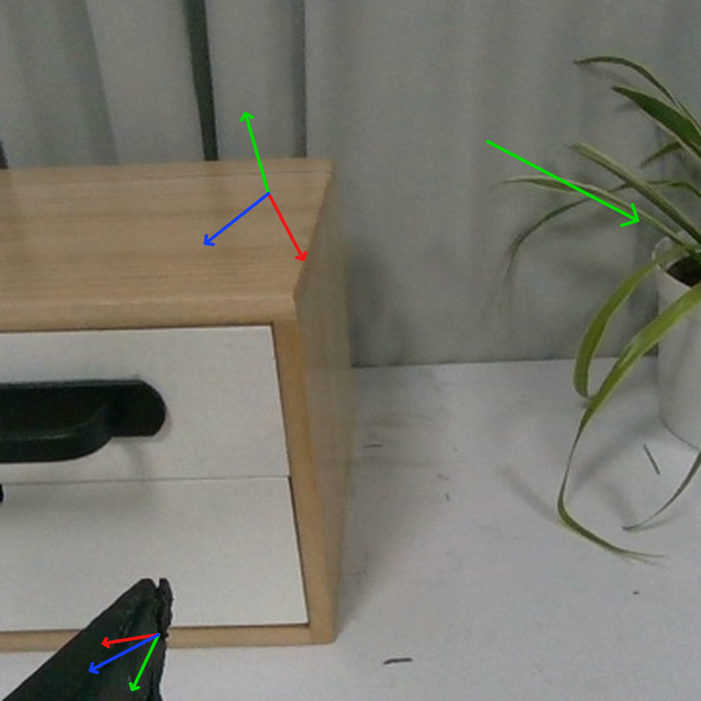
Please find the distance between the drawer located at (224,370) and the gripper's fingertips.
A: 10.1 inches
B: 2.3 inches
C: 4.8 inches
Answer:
A
